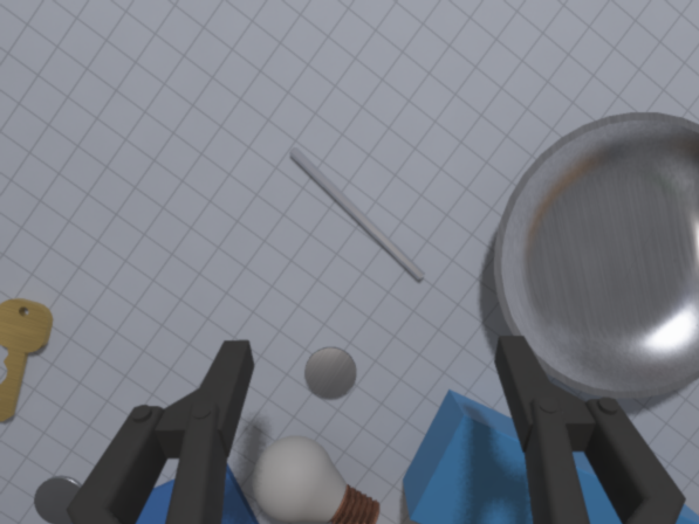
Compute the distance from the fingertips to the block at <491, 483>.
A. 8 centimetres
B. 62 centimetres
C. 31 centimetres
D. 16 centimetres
A. 8 centimetres
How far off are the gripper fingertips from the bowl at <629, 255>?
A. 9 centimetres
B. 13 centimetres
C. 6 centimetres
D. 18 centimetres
B. 13 centimetres
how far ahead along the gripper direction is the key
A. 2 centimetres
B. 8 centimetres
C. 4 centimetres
C. 4 centimetres
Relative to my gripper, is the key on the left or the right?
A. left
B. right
A. left
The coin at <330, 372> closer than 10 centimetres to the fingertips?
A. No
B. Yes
B. Yes
